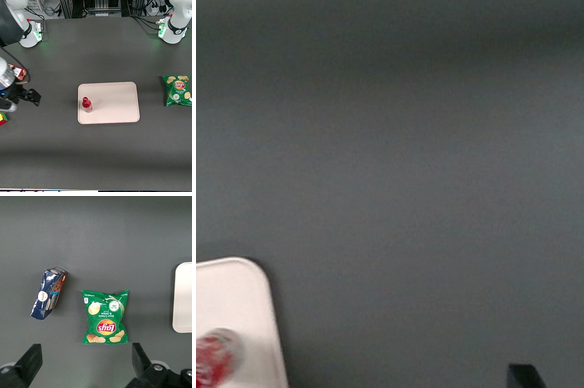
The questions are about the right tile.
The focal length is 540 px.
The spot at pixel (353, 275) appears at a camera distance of 54.5 centimeters.
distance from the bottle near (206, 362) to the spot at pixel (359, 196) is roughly 21.0 centimeters
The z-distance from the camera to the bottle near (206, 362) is 47.8 centimeters.
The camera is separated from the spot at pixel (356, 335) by 54.4 centimeters.
